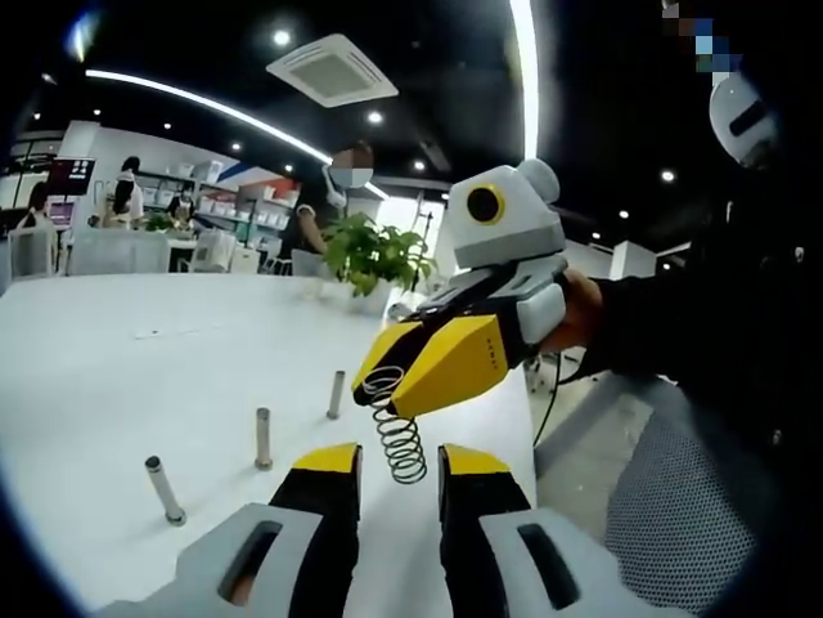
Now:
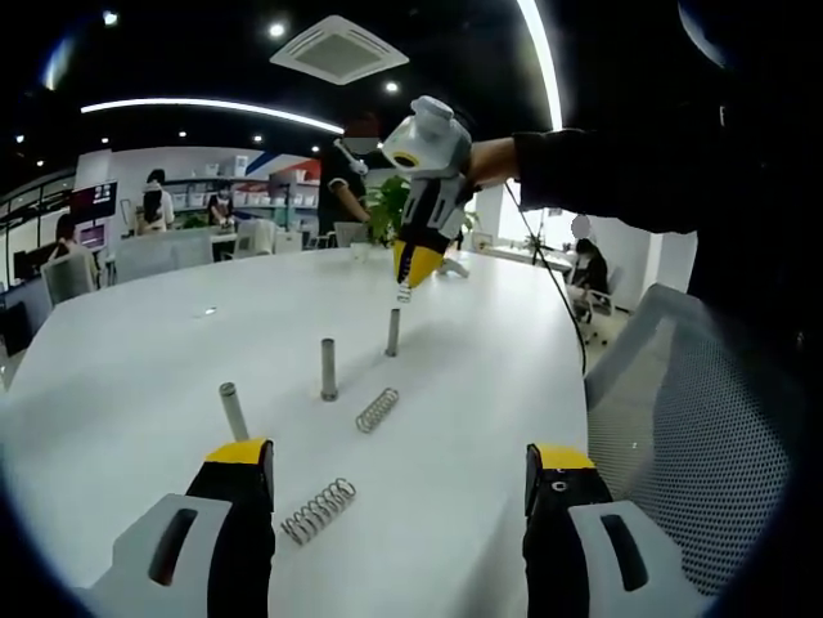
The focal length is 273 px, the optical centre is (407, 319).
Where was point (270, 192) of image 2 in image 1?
[237, 204]
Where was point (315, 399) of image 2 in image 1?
[249, 466]
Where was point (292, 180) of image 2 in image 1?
[260, 196]
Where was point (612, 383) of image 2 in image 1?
[564, 455]
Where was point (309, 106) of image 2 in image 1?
[292, 123]
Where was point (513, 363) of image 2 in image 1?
[461, 432]
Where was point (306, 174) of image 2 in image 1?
[275, 192]
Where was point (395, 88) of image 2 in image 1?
[378, 119]
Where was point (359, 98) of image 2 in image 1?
[341, 124]
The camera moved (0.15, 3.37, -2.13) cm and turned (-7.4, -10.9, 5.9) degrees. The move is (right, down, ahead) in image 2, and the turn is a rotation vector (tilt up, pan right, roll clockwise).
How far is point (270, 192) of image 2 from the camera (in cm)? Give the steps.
In image 1: (237, 204)
Lens distortion: too large to triangulate
Depth by eye ≈ 355.3 cm
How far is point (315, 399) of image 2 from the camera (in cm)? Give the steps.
In image 1: (249, 466)
Lens distortion: too large to triangulate
Depth by eye ≈ 23.5 cm
